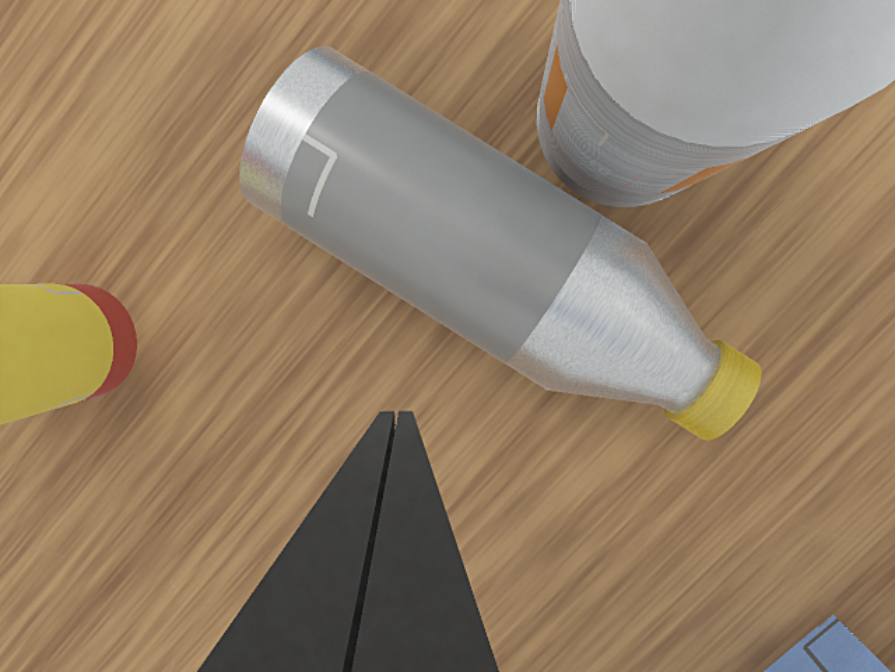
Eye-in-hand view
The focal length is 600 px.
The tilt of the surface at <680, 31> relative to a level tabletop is 60°.
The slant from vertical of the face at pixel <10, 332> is 0°.
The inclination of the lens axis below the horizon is 83°.
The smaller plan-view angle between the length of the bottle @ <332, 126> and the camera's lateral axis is 32°.
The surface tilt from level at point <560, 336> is 22°.
